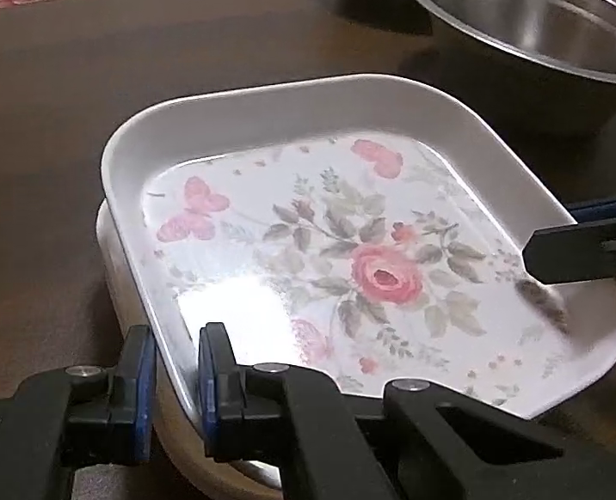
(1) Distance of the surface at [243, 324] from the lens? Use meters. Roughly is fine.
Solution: 0.19 meters
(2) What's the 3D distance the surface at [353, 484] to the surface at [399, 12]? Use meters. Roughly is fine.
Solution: 0.44 meters
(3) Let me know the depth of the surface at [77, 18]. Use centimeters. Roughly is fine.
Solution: 40 centimeters
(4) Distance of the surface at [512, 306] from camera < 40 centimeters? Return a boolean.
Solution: true
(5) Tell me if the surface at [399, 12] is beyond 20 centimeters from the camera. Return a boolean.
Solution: true
